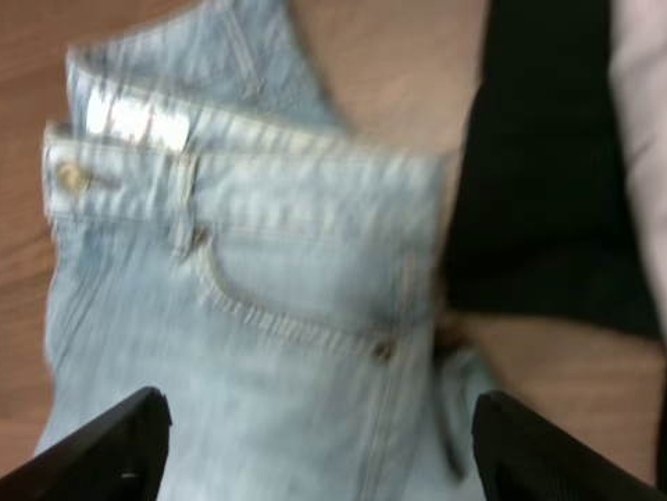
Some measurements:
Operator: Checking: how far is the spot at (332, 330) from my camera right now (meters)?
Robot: 0.240 meters
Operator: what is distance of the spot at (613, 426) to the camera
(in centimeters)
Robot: 22.6 centimeters
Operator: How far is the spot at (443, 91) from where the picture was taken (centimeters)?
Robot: 22.5 centimeters
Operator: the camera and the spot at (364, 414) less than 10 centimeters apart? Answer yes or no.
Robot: no
